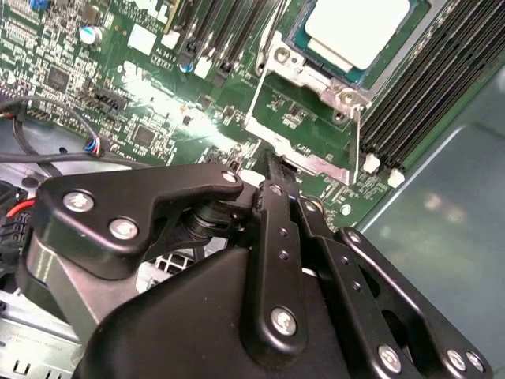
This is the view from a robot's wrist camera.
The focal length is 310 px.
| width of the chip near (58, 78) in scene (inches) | 0.5 |
